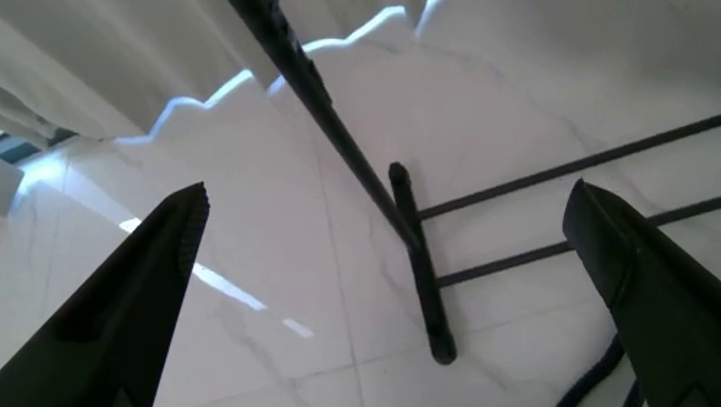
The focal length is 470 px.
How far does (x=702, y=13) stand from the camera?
938 millimetres

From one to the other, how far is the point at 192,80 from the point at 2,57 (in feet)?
1.41

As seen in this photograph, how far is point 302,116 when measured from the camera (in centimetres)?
116.5

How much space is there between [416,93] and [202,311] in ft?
2.22

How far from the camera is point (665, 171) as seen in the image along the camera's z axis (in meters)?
0.82

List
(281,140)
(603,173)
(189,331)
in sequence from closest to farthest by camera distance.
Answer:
(603,173), (189,331), (281,140)

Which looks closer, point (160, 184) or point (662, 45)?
point (662, 45)

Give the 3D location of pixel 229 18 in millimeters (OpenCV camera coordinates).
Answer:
(-304, -431, 1086)

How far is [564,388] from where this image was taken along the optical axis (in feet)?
2.37

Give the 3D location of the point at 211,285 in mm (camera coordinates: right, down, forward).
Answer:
(-328, 179, 1022)

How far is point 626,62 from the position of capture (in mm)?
945

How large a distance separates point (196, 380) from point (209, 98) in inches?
29.60

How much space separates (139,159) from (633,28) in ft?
4.06

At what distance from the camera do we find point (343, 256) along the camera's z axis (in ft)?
3.12

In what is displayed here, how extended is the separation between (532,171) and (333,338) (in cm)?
49.3

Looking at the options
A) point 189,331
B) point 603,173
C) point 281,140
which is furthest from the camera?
point 281,140

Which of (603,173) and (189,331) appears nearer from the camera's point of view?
(603,173)

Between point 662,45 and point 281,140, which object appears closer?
point 662,45

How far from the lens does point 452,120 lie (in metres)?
1.02

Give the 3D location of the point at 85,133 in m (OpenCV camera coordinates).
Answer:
(-0.787, -0.201, 1.322)

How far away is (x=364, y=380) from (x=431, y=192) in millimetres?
383

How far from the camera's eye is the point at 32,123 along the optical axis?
1.29 metres

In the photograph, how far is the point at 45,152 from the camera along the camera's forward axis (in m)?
1.43
